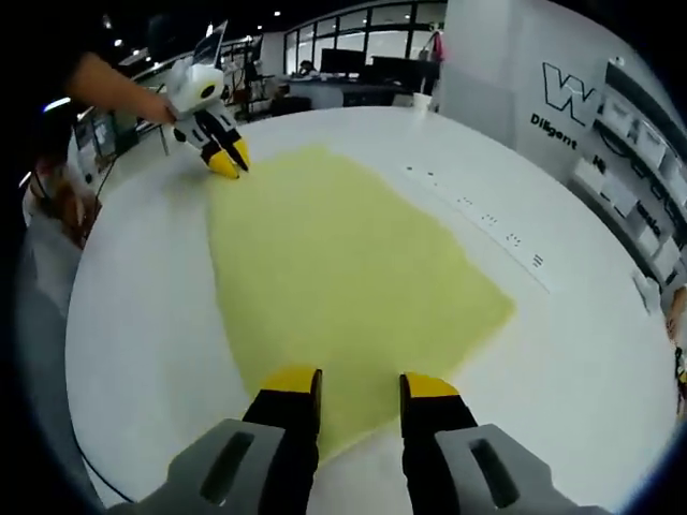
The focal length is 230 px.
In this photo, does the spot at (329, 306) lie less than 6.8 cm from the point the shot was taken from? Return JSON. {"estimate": false}
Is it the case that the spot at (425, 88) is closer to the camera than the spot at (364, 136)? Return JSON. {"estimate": false}
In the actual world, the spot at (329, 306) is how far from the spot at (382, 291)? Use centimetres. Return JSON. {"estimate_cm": 4.2}
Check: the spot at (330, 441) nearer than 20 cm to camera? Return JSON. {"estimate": true}
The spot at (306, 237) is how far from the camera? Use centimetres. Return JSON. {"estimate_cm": 20.3}
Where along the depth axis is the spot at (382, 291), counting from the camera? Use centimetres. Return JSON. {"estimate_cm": 17.2}
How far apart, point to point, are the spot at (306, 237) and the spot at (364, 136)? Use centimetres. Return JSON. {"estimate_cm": 32.8}
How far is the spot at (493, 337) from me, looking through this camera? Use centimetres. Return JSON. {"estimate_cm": 15.3}
